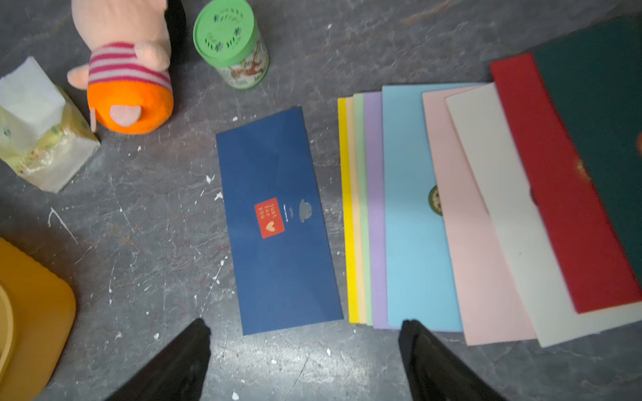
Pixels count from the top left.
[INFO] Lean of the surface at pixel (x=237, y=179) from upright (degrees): 90
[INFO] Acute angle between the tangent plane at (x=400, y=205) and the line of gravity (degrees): 87
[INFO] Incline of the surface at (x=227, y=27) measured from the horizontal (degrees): 2
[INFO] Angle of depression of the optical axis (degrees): 80
